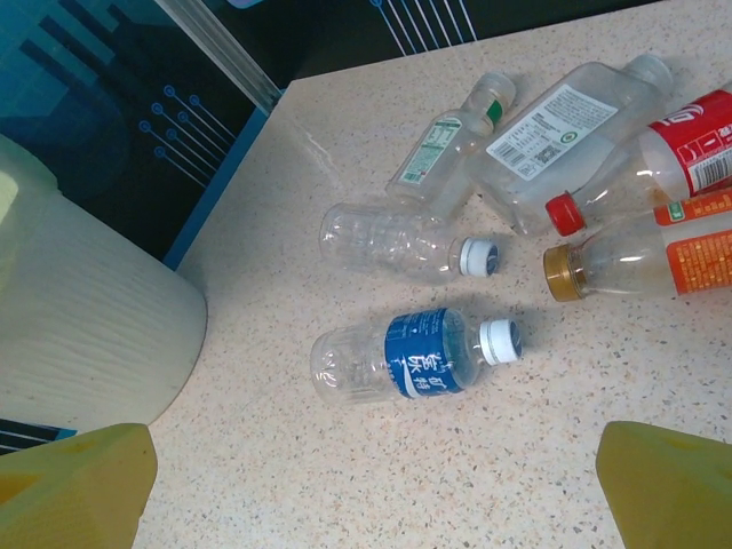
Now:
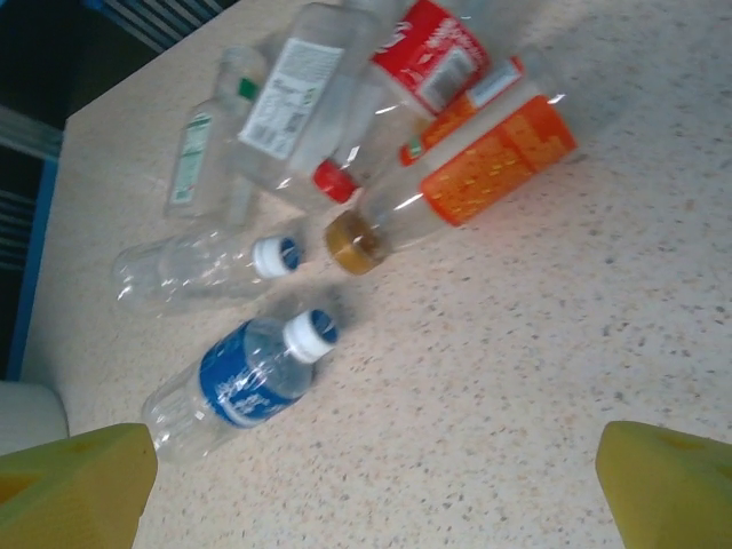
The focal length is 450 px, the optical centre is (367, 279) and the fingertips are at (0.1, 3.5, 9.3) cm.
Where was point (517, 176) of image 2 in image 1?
out of view
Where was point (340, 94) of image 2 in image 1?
[600, 145]
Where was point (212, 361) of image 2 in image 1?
[403, 334]
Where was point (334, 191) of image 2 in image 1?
[562, 223]
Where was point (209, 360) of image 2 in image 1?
[401, 332]
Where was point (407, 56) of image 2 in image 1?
[693, 135]
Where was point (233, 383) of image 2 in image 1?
[423, 361]
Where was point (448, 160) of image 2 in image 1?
[707, 234]
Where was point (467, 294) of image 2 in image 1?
[659, 355]
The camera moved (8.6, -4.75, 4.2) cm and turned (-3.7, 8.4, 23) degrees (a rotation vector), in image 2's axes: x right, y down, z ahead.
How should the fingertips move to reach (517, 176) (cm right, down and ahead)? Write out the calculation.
In image 1: out of view, so can't triangulate
Estimated depth ≈ 22.6 cm
Right of the camera = (x − centre x) × depth / focal length = (517 − 367) × 22.6 / 450 = 7.5 cm
Down from the camera = (y − centre y) × depth / focal length = (176 − 279) × 22.6 / 450 = -5.2 cm
Offset = (right, down, depth) − fingertips = (7.5, -5.2, 22.6) − (0.1, 3.5, 9.3) = (7.4, -8.7, 13.3) cm
If I closed now, would that point be between the fingertips? no
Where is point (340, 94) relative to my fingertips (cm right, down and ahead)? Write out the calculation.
In image 1: (600, 145)
Lens distortion: small
Corrected for the turn = (600, 145) rotated by (3.7, -8.4, -23) degrees = (455, 55)
Parallax in x = 455 − 340 = 115 px
Pixels from centre = 455 − 367 = 88 px
Depth = (focal length × move right − pixels from centre × move ahead) / parallax = (450 × 8.6 − 88 × 4.2) / 115 = (3870 − 369.6) / 115 = 3500.4 / 115 = 30.4 cm
Right of the camera = (x − centre x) × depth / focal length = (340 − 367) × 30.4 / 450 = -1.8 cm
Down from the camera = (y − centre y) × depth / focal length = (94 − 279) × 30.4 / 450 = -12.5 cm
Offset = (right, down, depth) − fingertips = (-1.8, -12.5, 30.4) − (0.1, 3.5, 9.3) = (-1.9, -16.0, 21.1) cm
If I closed now, would that point be between the fingertips? no
